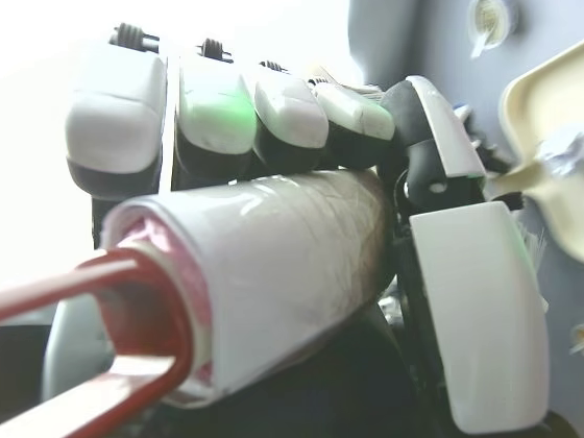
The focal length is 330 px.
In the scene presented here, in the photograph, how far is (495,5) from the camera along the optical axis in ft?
0.840

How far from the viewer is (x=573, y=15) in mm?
215

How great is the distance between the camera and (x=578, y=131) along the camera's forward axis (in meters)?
0.240

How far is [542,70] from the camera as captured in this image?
25.1cm

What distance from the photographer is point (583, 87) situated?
0.746 ft

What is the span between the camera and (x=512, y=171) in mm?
312

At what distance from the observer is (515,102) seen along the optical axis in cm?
28.3

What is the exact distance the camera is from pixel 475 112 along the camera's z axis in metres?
0.347

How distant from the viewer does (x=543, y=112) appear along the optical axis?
267 millimetres

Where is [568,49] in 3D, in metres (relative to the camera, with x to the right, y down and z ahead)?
(0.194, -0.120, 0.222)
